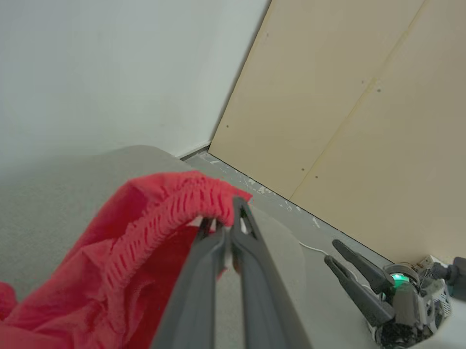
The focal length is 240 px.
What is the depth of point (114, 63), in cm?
57.3
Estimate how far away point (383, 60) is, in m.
0.91
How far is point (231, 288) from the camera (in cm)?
35.3
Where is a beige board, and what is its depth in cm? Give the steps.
Location: (326, 39)
Edges: (255, 39), (356, 101)
Size in pixels = sqrt((356 - 255)^2 + (101 - 39)^2) = 119 px
Physical size: about 56.7 cm
Distance from the camera = focal length * physical size / size in pixels = 240 * 56.7 / 119 = 114.4 cm
